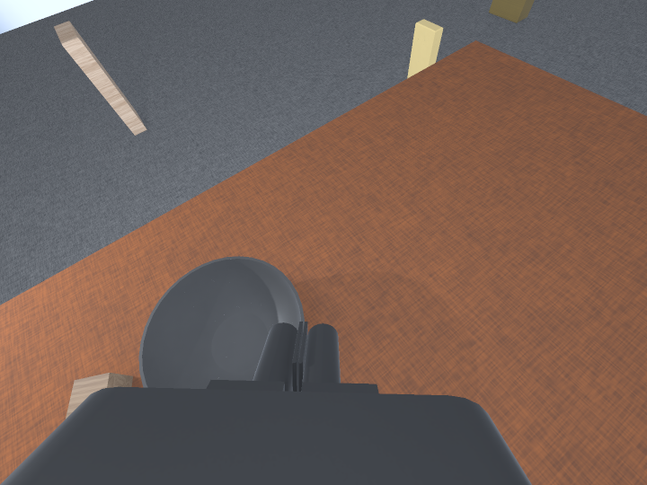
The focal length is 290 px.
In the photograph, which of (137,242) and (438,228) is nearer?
(438,228)

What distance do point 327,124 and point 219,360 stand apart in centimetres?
38.1

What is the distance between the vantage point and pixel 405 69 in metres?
1.964

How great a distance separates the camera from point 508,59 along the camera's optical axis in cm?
51.9

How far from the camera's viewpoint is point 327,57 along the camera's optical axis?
2136mm

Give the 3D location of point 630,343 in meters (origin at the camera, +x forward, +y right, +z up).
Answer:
(0.279, 0.293, -0.097)

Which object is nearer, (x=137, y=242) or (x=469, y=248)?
(x=469, y=248)

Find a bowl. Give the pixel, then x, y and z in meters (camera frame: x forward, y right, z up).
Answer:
[216,323], at (0.324, -0.119, -0.090)

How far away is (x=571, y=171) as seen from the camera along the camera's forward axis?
15.17 inches

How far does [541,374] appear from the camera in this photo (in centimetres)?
27.3

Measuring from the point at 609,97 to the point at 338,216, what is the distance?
2.174 meters

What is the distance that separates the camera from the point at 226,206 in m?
0.414

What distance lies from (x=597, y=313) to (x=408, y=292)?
7.30 inches

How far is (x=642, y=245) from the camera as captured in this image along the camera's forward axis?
1.068 feet

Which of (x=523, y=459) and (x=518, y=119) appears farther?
(x=518, y=119)

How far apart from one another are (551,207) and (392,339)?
263mm

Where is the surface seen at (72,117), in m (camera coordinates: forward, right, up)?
(2.073, -1.786, 0.891)

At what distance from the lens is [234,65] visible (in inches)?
86.87
